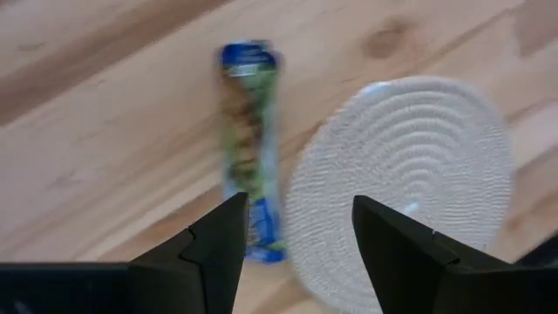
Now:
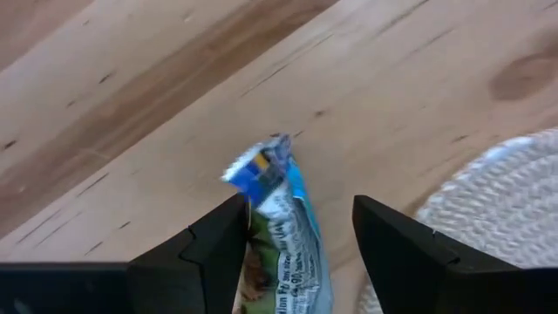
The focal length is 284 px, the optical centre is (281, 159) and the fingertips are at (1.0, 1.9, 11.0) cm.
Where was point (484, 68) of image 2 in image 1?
[358, 35]
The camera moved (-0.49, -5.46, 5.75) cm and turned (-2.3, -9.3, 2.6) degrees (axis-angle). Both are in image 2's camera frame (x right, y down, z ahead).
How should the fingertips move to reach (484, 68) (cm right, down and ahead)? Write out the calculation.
In image 1: (358, 35)
Lens distortion: small
Without the rotation = (358, 35) rotated by (2.3, 9.3, -2.6) degrees = (406, 9)
Parallax in x = 406 - 484 = -78 px
Pixels from centre = 406 - 281 = 125 px
Depth = (focal length * move right - pixels from centre * move ahead) / parallax = (284 * (-0.49) - 125 * 5.75) / (-78) = (-139.16 - 718.75) / (-78) = -857.91 / (-78) = 11.0 cm
Right of the camera ≈ 8.0 cm
Down from the camera ≈ -3.6 cm
From the fingertips = (right, down, depth) - fingertips = (8.0, -3.6, 11.0) - (1.0, 1.9, 11.0) = (7.0, -5.5, 0.0) cm
Would the fingertips close on that exact spot? no
